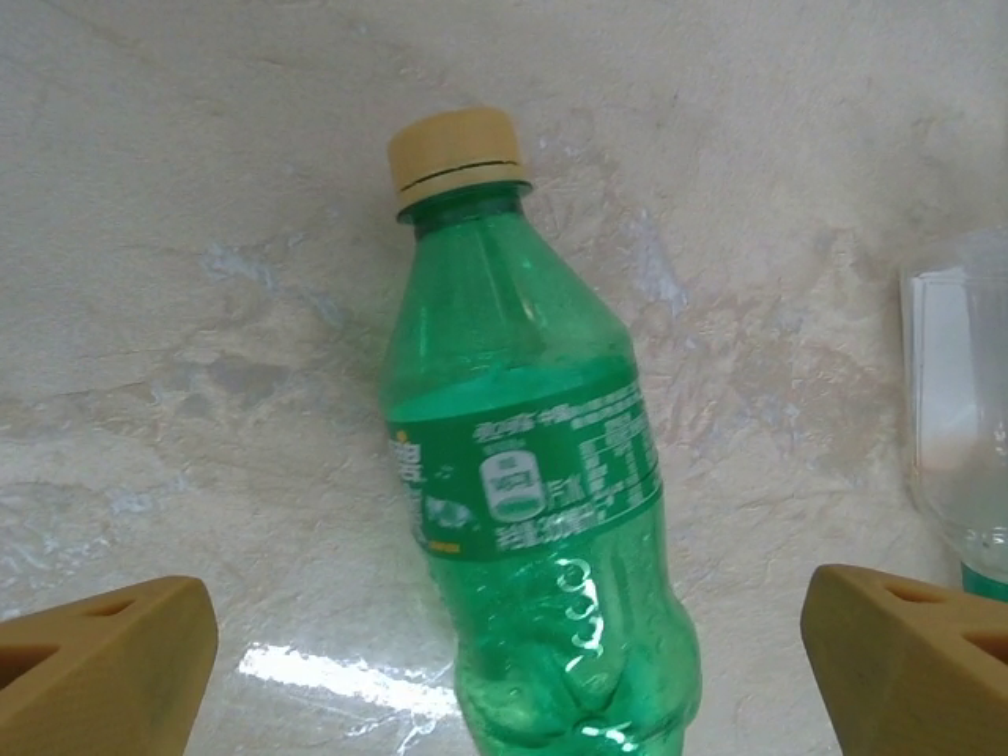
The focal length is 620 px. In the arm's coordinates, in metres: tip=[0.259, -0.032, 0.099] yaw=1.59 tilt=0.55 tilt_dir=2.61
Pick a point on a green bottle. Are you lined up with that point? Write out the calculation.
Green bottle: pixel (528, 520)
Going straight down, the gripper lands at: (458, 547)
Gap right in the picture ≈ 0.013 m
Gap up in the picture ≈ 0.007 m
Picture right, in the arm's axes = (cos(yaw), sin(yaw)) = (cos(1.59), sin(1.59)) = (-0.019, 1.000)
Picture up, in the arm's axes = (-sin(yaw), cos(yaw)) = (-1.000, -0.019)
Move = gap right * picture right + gap up * picture up = 0.013 * (-0.019, 1.000) + 0.007 * (-1.000, -0.019) = (-0.007, 0.013) m
Goal = tip + move = (0.259, -0.032) + (-0.007, 0.013) = (0.252, -0.019) m
Length of the move = sqrt((-0.007)^2 + 0.013^2) = 0.015 m
Lined up (within 0.02 m)? 0.015 < 0.02, so yes
